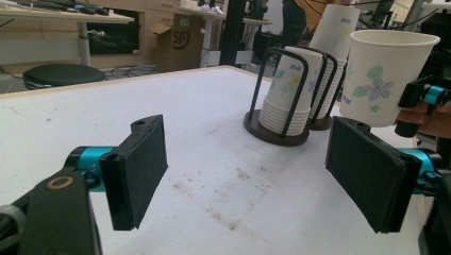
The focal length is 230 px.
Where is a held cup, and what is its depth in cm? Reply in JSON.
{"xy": [381, 74], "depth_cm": 20.3}
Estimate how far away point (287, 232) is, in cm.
20.4
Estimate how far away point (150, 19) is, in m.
2.744
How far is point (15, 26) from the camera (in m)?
1.649
